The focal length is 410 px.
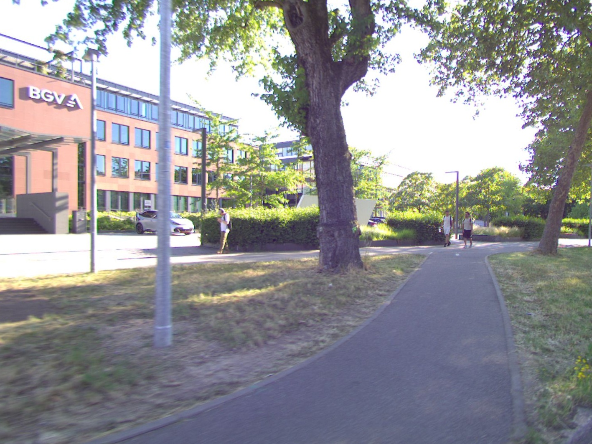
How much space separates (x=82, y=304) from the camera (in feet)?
20.1

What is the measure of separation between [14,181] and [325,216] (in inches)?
1379

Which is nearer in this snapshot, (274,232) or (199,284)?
(199,284)

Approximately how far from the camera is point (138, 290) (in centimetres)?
726

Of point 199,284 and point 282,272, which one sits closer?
point 199,284

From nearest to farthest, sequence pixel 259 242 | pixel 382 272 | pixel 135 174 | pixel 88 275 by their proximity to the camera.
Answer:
pixel 88 275, pixel 382 272, pixel 259 242, pixel 135 174

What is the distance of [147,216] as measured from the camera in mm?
27566

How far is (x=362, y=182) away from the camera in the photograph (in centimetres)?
4957

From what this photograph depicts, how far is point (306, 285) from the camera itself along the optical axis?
787cm

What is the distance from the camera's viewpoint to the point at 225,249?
569 inches

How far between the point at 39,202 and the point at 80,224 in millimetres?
2495

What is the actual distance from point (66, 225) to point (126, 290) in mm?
21271

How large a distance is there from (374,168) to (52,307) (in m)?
53.0

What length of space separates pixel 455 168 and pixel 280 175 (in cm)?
1486

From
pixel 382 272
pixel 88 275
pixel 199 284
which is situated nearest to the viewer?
pixel 199 284

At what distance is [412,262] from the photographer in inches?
477

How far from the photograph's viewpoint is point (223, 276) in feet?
28.6

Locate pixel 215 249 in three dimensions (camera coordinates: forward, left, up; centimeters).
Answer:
(1531, 288, -95)

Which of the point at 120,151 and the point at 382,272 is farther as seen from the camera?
the point at 120,151

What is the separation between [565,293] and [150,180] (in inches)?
2029

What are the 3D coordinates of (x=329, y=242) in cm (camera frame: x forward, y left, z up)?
(970, -80, -47)

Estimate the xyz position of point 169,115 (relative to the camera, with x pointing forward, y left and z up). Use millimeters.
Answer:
(4558, 1334, 1099)

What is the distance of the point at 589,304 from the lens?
21.2 ft
